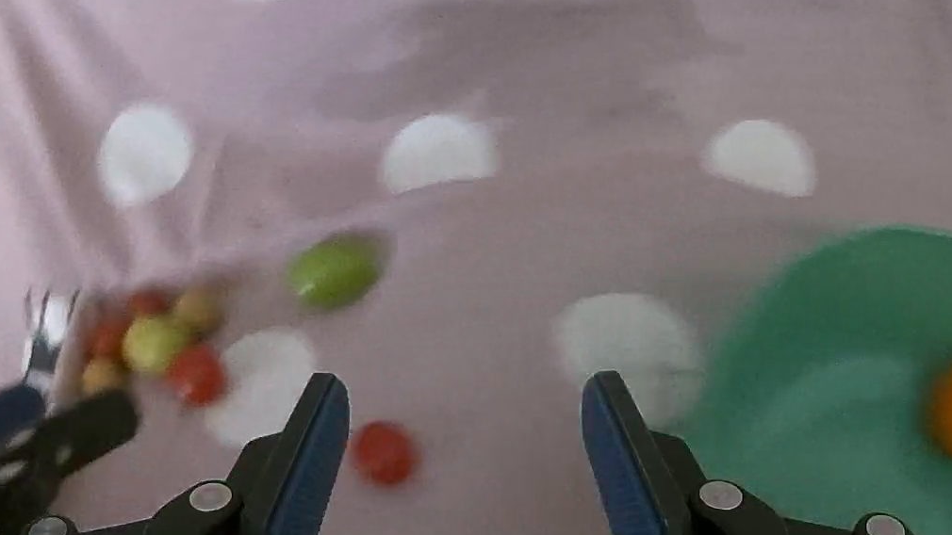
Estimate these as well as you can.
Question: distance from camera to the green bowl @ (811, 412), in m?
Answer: 0.213

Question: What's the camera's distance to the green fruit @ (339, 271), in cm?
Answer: 30.1

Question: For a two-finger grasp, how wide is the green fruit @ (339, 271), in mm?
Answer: 49

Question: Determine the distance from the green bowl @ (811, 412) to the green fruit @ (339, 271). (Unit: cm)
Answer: 24.0

